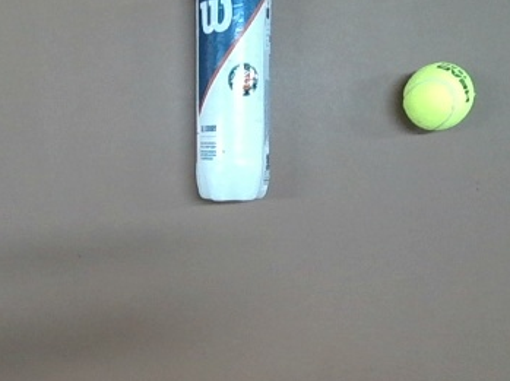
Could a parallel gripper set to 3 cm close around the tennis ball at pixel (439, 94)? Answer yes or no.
no
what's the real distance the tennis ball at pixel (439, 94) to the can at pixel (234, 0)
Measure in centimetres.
22.1
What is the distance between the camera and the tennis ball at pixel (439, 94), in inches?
21.8
